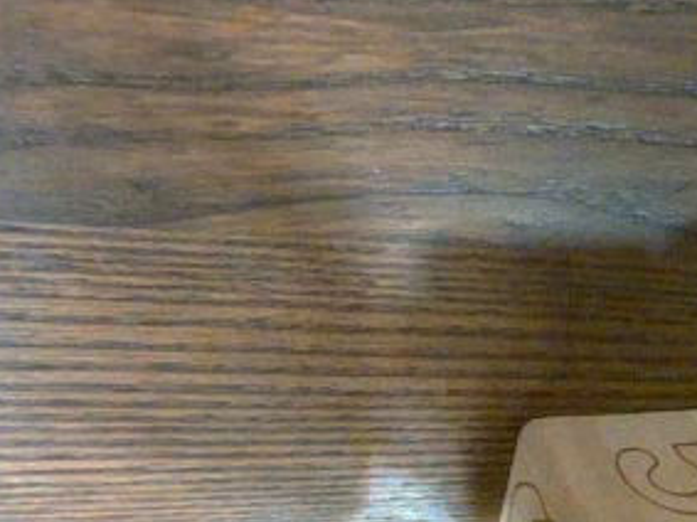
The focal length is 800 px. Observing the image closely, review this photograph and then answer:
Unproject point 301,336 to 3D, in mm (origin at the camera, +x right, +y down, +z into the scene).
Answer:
(-5, 8, 90)

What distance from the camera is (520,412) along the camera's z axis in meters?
0.100

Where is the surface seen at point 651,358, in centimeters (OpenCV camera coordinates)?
(3.9, 1.3, 9.9)

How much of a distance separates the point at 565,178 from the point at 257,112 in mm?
34

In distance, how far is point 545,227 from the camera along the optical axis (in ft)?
0.292

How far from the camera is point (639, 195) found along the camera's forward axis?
89 mm

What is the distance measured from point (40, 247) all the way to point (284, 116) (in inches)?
1.06

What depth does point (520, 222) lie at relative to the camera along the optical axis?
0.290ft

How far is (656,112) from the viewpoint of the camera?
8.5cm

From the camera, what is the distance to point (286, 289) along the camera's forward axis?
0.288 ft

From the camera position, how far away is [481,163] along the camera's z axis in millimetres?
85

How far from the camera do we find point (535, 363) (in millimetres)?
97

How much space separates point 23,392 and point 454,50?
5.7 cm

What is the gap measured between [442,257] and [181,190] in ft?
0.093

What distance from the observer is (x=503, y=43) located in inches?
3.15

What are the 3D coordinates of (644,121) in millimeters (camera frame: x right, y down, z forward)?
(32, -15, 85)
